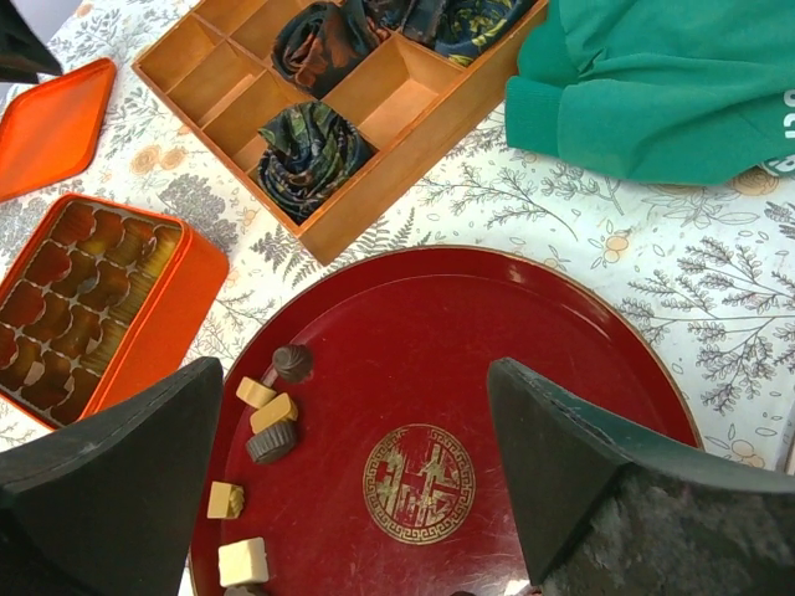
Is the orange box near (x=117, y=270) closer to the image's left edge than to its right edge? Yes.
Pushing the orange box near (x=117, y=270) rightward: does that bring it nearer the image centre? Yes.
